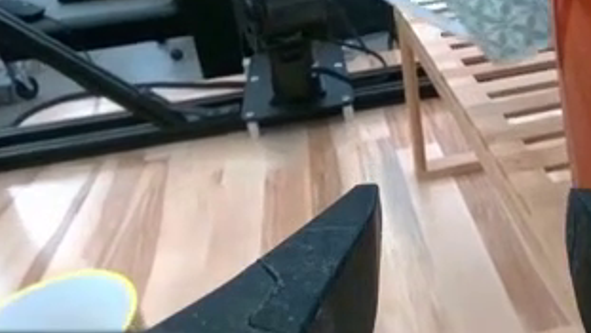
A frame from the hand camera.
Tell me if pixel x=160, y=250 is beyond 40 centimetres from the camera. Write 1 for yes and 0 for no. 1
